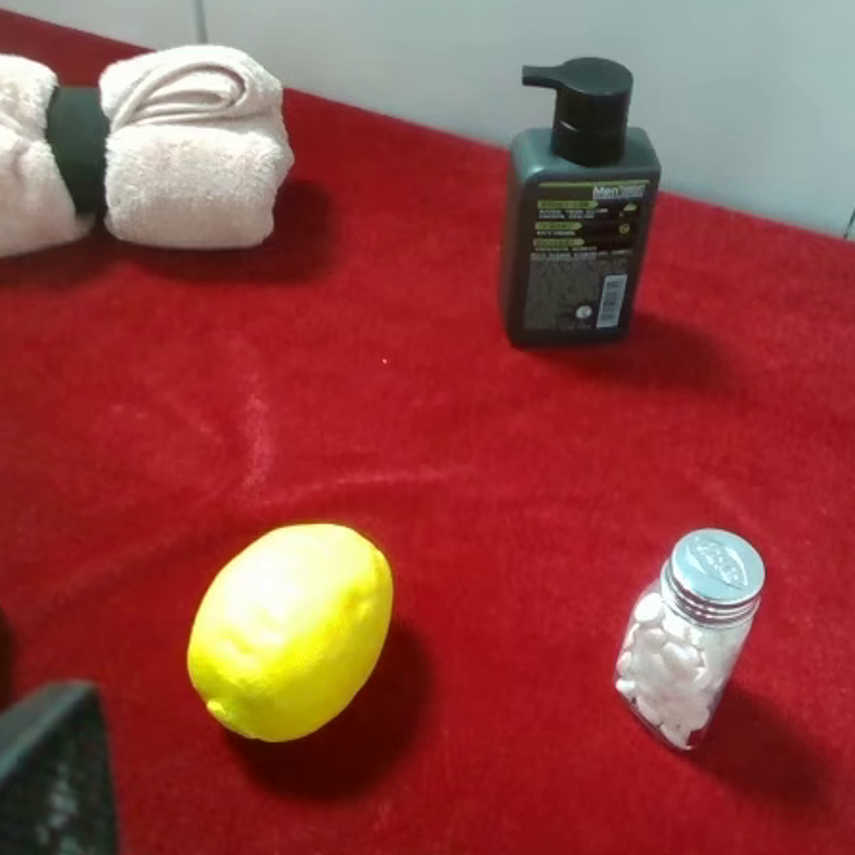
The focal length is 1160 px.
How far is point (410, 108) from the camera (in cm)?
72.1
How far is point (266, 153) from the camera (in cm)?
57.3
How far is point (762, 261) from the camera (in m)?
0.64
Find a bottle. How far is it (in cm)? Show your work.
Location: (586, 176)
Opposite edges: (568, 344), (594, 58)
Apparent size = √((594 - 568)² + (344 - 58)²) = 287 px
True size ≈ 13.6 cm
Distance = focal length × true size / apparent size = 1160 × 13.6 / 287 = 55.0 cm
